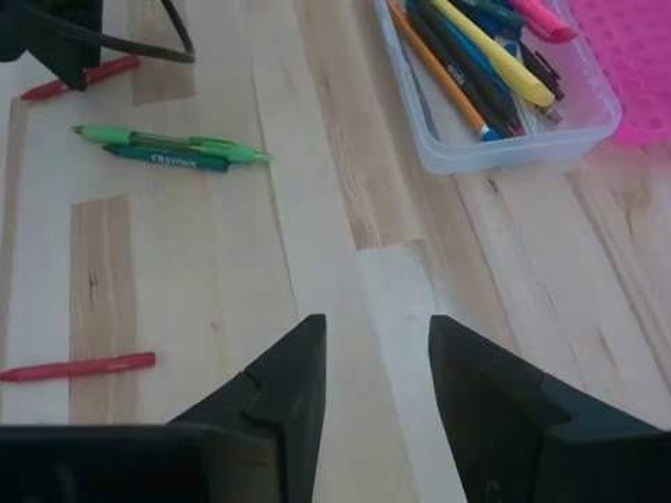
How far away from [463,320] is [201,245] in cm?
16.8

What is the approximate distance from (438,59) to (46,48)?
0.836 feet

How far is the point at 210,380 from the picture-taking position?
0.836ft

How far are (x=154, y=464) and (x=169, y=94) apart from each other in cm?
34.6

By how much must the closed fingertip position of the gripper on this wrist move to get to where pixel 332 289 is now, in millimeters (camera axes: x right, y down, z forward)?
(-13, 4, 169)

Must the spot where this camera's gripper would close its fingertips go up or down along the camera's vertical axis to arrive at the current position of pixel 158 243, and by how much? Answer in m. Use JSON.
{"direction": "up", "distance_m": 0.025}

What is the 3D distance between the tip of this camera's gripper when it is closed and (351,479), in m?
0.162

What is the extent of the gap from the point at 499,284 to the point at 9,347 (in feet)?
0.964

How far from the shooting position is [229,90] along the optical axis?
1.112ft

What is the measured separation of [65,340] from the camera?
0.861 feet

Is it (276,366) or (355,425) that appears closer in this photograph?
(276,366)

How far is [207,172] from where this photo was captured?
12.18 inches

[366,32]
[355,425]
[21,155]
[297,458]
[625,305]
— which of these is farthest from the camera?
[366,32]

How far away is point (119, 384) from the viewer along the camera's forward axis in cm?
25.3

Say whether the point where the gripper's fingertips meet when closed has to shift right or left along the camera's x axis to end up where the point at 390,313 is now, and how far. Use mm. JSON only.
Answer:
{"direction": "right", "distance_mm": 22}

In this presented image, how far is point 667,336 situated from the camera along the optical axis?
269mm

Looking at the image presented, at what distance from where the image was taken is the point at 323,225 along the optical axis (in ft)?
0.967

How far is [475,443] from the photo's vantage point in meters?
0.078

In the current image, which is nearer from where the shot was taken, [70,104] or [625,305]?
[625,305]

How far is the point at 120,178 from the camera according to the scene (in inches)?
12.07

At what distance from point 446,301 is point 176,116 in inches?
8.99

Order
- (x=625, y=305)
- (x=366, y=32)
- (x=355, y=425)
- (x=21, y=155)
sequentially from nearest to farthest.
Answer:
(x=355, y=425)
(x=625, y=305)
(x=21, y=155)
(x=366, y=32)

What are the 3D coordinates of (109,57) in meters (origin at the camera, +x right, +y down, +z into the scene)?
(-0.174, -0.149, 0.348)

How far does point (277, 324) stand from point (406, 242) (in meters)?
0.096

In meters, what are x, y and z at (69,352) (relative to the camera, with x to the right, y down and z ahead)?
(-0.154, 0.059, 0.260)

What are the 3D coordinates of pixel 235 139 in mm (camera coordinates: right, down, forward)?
(-70, -79, 321)

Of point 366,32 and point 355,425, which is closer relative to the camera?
point 355,425
